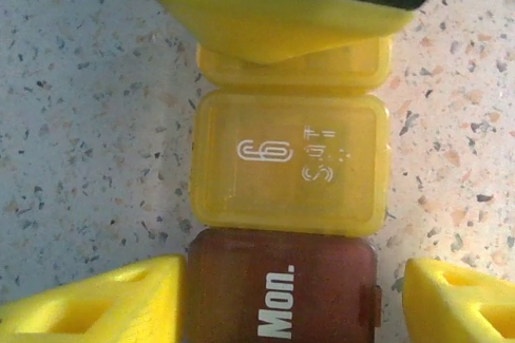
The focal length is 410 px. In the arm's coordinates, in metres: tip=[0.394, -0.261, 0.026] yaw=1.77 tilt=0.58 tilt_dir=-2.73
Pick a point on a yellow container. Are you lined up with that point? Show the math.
Yellow container: at (292, 164)
Going straight down, the gripper lands at: (294, 280)
Offset right in the picture ≈ 0.001 m
Offset up in the picture ≈ 0.026 m
Picture right, in the arm's axes = (cos(yaw), sin(yaw)) = (cos(1.77), sin(1.77)) = (-0.198, 0.980)
Picture up, in the arm's axes = (-sin(yaw), cos(yaw)) = (-0.980, -0.198)
Move = offset right × picture right + offset up × picture up = 0.001 × (-0.198, 0.980) + 0.026 × (-0.980, -0.198) = (-0.026, -0.004) m
New position = tip + move = (0.394, -0.261) + (-0.026, -0.004) = (0.368, -0.265) m
Length of the move = √((-0.026)² + (-0.004)²) = 0.026 m
Lined up (within 0.02 m)? 0.026 ≥ 0.02, so no
